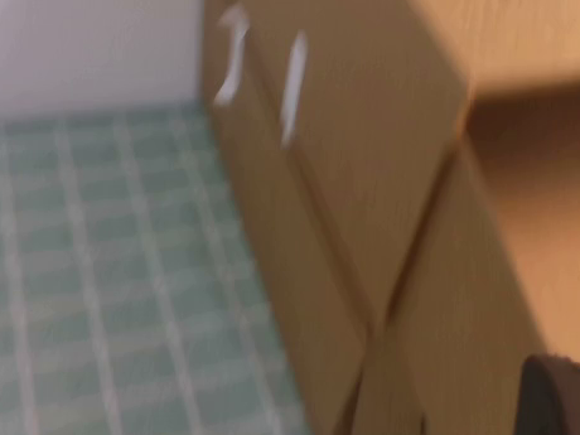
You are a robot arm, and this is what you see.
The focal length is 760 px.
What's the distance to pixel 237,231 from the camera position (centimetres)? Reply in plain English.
Somewhere near 58.1 cm.
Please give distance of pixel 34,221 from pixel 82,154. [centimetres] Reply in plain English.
It's about 7.7 cm.
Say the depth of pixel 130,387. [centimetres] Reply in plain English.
It's 48.6 cm away.
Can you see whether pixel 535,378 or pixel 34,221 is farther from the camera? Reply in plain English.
Pixel 34,221.
